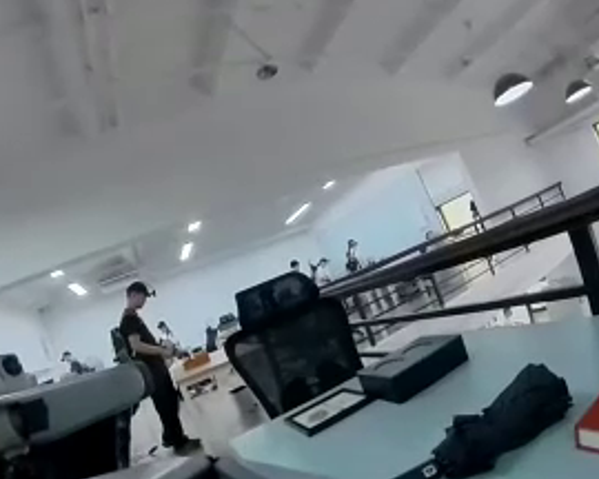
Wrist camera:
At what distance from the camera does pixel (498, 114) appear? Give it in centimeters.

approx. 617 centimetres

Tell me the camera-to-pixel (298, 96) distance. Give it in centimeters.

approx. 436 centimetres

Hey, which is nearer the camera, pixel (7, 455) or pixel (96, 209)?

pixel (7, 455)

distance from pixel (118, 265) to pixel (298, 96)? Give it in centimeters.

approx. 342 centimetres

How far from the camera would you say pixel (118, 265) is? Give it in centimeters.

approx. 438 centimetres

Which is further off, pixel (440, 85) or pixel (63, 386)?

pixel (440, 85)

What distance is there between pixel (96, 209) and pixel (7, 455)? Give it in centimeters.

approx. 345 centimetres

